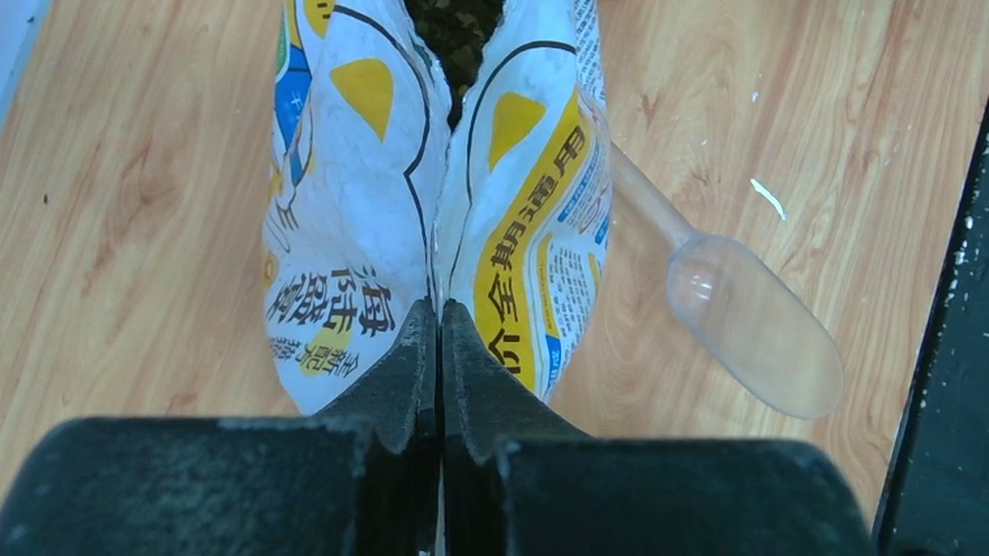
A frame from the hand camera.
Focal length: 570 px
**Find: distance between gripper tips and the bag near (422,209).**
Estimated at 2.8cm.

